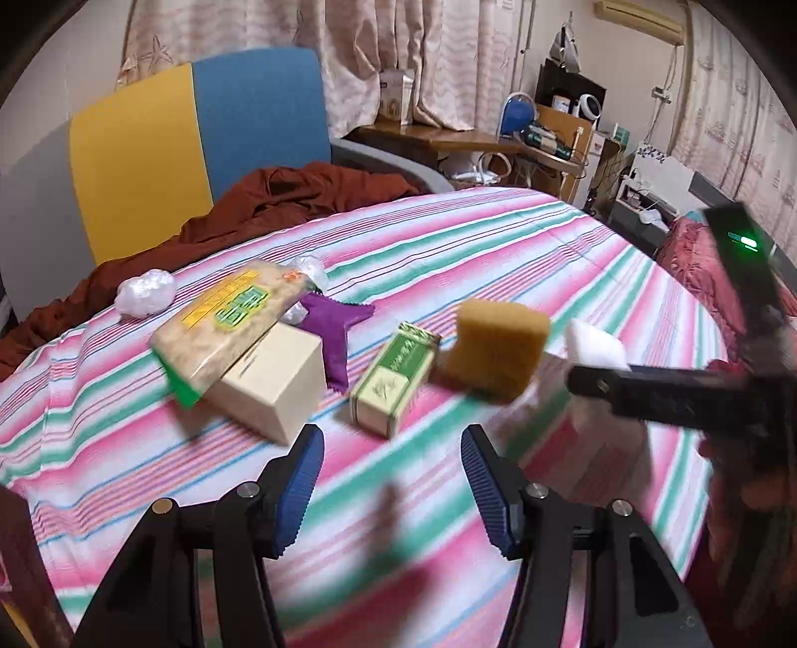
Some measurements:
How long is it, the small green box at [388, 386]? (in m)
approximately 0.075m
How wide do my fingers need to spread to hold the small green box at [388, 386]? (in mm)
approximately 32mm
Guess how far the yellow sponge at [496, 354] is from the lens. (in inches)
approximately 7.1in
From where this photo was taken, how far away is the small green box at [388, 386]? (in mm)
approximately 176mm
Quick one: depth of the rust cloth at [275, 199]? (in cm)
approximately 45.9cm
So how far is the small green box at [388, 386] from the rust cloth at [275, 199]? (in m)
approximately 0.446m
